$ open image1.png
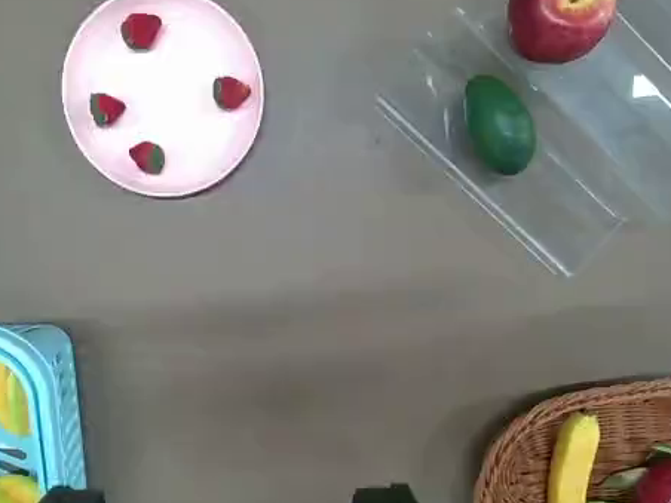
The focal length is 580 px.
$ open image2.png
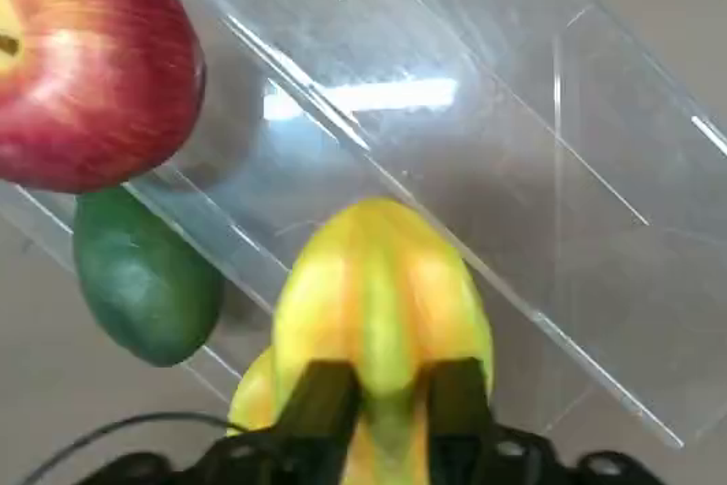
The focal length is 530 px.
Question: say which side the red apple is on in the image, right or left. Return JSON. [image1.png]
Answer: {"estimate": "right"}

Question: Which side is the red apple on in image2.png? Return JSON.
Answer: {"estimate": "left"}

